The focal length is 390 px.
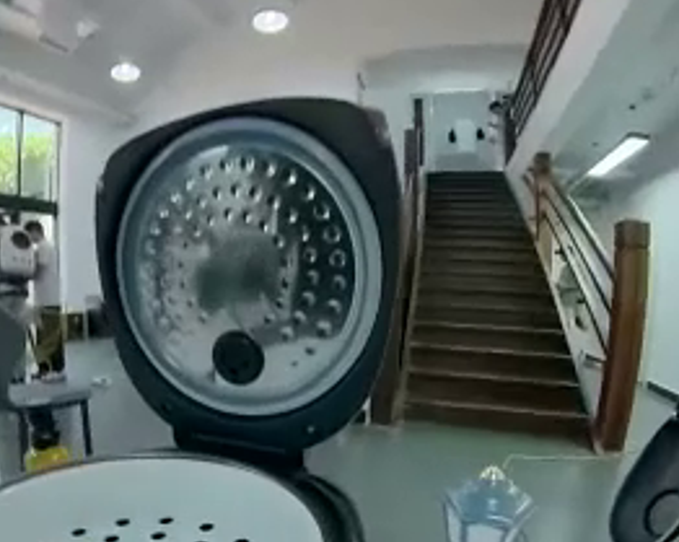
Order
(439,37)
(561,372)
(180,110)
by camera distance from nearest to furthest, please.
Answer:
(561,372), (439,37), (180,110)

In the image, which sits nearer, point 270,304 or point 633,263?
point 270,304

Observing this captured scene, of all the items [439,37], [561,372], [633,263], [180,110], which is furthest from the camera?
[180,110]

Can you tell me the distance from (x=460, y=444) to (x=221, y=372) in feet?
6.776

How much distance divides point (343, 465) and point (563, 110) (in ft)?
10.631

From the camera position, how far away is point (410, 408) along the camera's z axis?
2386 millimetres

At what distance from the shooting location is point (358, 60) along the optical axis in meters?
5.947

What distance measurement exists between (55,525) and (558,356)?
302.1 centimetres

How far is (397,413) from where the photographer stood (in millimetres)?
2309

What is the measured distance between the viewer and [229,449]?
0.972 feet

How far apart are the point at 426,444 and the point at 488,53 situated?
18.685ft

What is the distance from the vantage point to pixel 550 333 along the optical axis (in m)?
2.839

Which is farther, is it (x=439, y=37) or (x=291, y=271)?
(x=439, y=37)

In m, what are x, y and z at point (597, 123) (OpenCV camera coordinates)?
(2.267, -1.376, 3.281)

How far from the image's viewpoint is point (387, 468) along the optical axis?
1.722 metres

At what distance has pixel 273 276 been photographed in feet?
0.969

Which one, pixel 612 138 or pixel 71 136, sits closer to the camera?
pixel 612 138

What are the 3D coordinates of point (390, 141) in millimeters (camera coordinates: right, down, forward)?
(33, -83, 257)

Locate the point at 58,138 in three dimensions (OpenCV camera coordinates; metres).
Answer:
(-4.727, -2.563, 5.868)

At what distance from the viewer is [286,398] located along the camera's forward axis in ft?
0.951

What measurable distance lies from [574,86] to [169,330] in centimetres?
349.1

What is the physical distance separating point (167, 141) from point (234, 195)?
7.3cm

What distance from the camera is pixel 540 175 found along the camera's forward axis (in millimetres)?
4026
